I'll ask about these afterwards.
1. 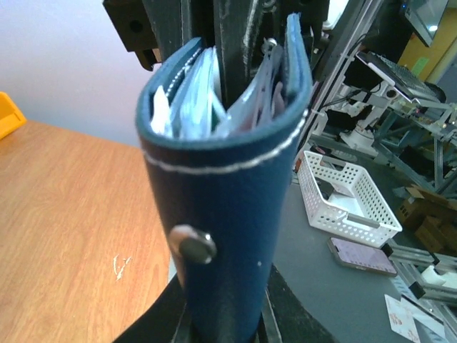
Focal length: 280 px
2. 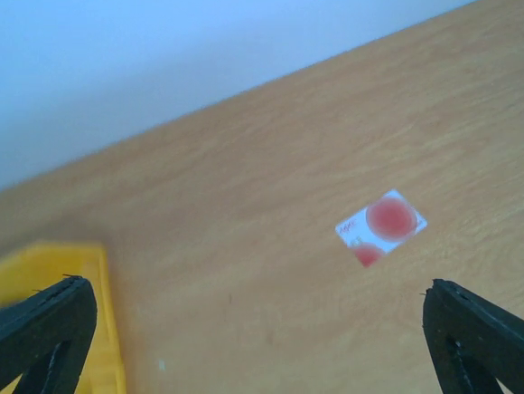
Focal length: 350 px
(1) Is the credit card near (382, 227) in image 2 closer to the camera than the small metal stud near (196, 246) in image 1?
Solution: No
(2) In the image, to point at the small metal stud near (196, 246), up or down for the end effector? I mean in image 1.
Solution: Up
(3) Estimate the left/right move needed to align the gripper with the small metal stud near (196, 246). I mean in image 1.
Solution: Left: 0.5 cm
